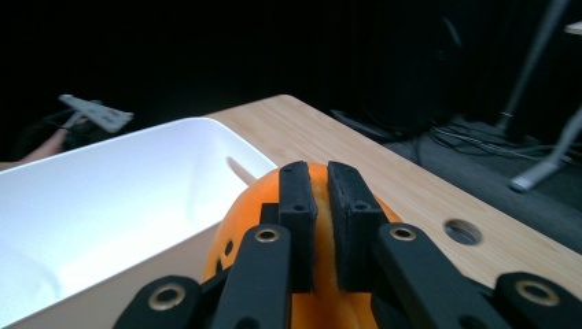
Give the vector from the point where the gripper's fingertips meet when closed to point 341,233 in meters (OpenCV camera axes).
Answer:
(0.005, 0.010, -0.031)

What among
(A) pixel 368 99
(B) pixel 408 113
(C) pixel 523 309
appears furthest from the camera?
(A) pixel 368 99

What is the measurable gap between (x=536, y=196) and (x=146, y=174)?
172.6 cm

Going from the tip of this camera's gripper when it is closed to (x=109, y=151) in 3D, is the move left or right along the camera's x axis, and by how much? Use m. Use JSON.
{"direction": "left", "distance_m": 0.205}

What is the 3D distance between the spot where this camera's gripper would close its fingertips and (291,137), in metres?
0.505

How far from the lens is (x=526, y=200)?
139.4 cm

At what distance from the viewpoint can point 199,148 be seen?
37.6cm

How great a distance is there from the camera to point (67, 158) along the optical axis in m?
0.301

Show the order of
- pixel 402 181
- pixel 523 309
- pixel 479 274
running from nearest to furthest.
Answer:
pixel 523 309, pixel 479 274, pixel 402 181

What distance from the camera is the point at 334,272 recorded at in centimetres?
8.7

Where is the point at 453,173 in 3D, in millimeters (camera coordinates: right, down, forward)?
(867, 42, 1569)

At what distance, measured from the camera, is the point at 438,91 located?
1.702 m

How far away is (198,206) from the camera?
1.336 feet

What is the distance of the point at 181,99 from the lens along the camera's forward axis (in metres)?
1.493

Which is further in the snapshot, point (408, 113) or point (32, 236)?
point (408, 113)

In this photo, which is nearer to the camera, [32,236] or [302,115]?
[32,236]

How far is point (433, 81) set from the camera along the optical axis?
160.9 cm

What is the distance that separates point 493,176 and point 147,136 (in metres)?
1.726

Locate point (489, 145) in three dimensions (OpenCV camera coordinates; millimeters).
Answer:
(1195, -116, 1771)

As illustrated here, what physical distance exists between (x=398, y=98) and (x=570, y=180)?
958 millimetres

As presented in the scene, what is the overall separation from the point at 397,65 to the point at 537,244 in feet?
4.543

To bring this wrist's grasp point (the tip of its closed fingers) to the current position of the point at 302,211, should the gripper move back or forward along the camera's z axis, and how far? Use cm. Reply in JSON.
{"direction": "back", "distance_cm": 3.6}

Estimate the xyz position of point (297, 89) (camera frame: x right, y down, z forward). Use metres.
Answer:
(0.046, -0.470, 1.851)

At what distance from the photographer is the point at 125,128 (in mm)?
486

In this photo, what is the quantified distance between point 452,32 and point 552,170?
2.938 ft

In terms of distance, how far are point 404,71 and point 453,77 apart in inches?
14.87
